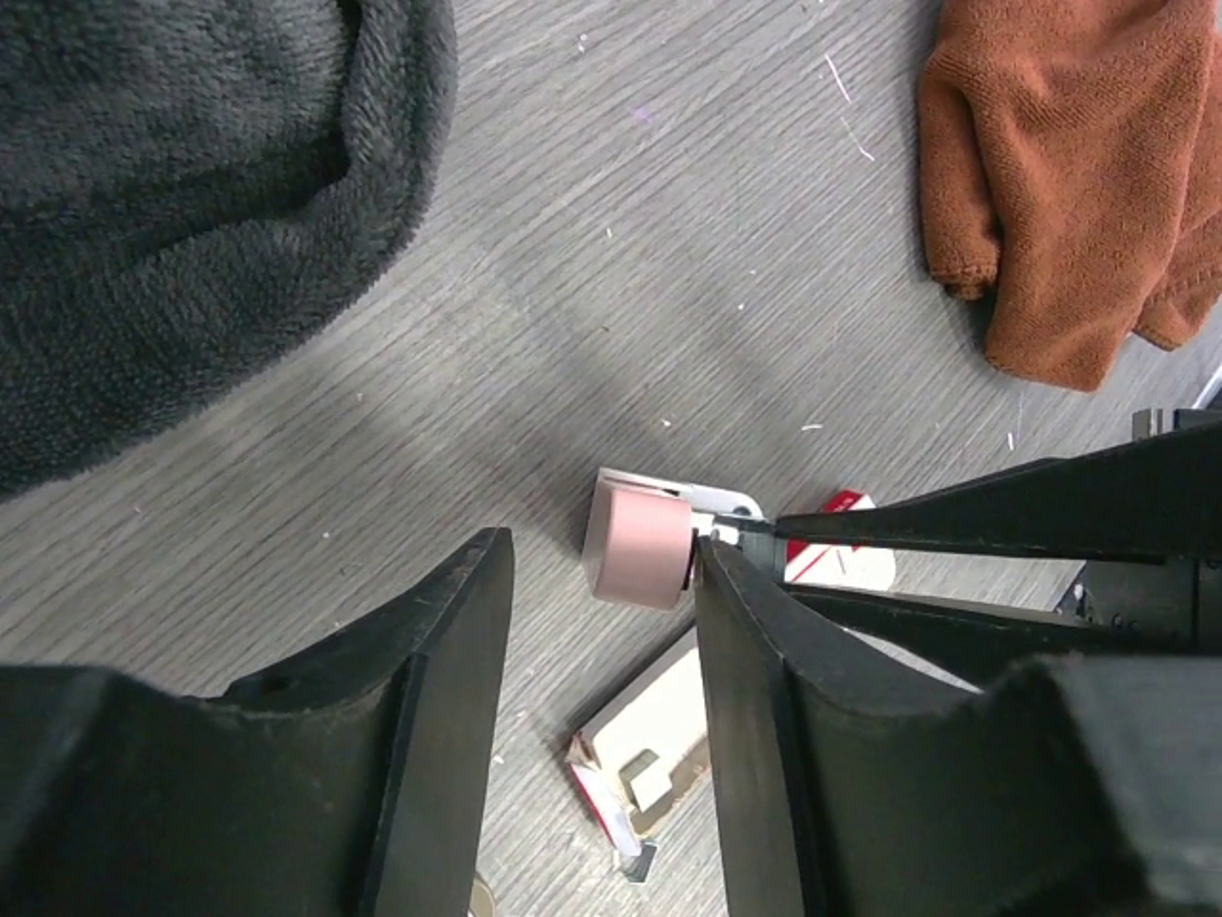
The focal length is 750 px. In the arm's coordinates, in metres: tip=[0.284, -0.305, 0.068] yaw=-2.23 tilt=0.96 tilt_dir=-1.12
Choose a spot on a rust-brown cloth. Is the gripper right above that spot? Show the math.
Rust-brown cloth: at (1072, 113)
Going straight down, the gripper lands at: (600, 546)
Offset right in the image ≈ 0.186 m
Offset up in the image ≈ 0.128 m
Image right, in the arm's axes = (cos(yaw), sin(yaw)) = (cos(-2.23), sin(-2.23)) = (-0.612, -0.790)
Image up, in the arm's axes = (-sin(yaw), cos(yaw)) = (0.790, -0.612)
Move = offset right × image right + offset up × image up = 0.186 × (-0.612, -0.790) + 0.128 × (0.790, -0.612) = (-0.013, -0.225) m
Goal = tip + move = (0.284, -0.305) + (-0.013, -0.225) = (0.271, -0.530) m
Length of the move = √((-0.013)² + (-0.225)²) = 0.225 m
Lined up (within 0.02 m)? 0.225 ≥ 0.02, so no
